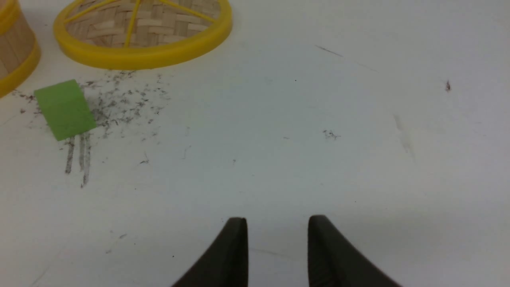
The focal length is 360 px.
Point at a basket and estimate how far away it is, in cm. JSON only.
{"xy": [117, 34], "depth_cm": 40.7}
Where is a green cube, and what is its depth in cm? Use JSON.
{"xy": [61, 99], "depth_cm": 30.2}
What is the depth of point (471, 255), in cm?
23.4
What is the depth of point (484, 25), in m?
0.47
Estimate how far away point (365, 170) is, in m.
0.29
